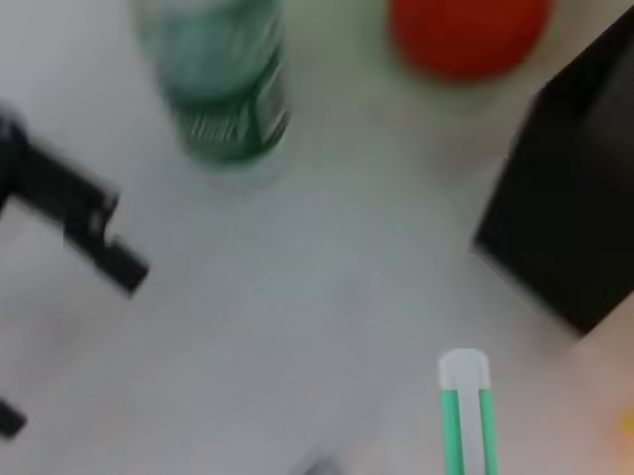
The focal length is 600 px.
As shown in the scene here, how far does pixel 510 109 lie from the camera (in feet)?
1.013

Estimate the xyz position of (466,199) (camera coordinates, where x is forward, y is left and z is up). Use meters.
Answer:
(0.292, -0.069, 0.019)

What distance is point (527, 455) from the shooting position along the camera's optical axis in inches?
9.91

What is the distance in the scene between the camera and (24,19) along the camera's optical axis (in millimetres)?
348

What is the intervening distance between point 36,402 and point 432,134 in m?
0.226

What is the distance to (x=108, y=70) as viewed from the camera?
0.331 m

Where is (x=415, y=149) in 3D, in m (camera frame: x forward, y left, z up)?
(0.303, -0.046, 0.045)

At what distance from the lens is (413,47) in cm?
32.4

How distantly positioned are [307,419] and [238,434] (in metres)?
0.031

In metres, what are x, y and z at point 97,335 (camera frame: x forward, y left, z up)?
(0.280, 0.105, -0.045)

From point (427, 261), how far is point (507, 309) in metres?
0.041

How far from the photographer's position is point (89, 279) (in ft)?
0.949

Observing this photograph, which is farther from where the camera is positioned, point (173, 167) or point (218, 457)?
point (173, 167)

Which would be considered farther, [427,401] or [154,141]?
[154,141]

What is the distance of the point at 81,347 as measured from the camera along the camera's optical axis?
0.913 feet

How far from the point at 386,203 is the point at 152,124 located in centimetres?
13.1

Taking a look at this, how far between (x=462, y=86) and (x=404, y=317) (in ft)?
0.426

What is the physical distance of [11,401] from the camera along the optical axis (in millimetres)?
272

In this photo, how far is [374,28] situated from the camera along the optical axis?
335 mm

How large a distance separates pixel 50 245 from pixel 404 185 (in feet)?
0.579
